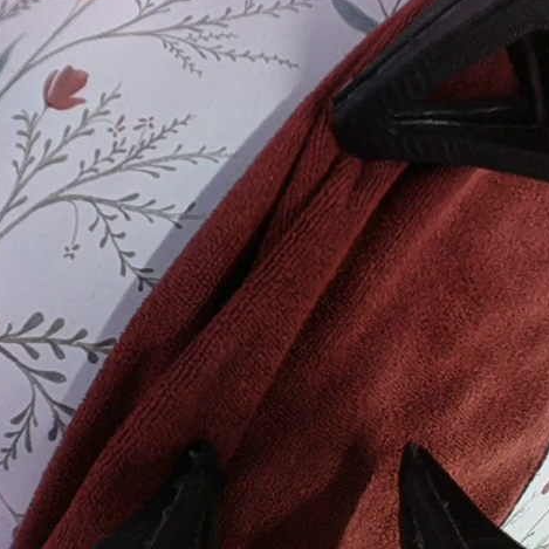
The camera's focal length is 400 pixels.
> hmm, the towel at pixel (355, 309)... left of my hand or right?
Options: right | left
right
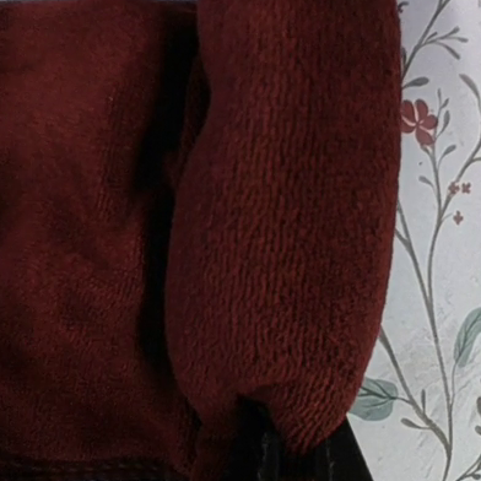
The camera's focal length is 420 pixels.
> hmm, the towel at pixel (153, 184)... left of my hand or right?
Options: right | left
left
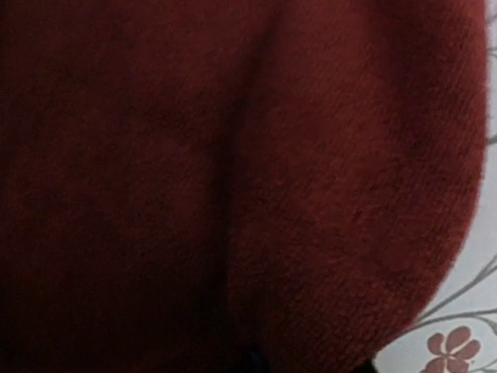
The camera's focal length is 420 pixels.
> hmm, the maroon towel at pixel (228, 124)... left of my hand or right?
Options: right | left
left
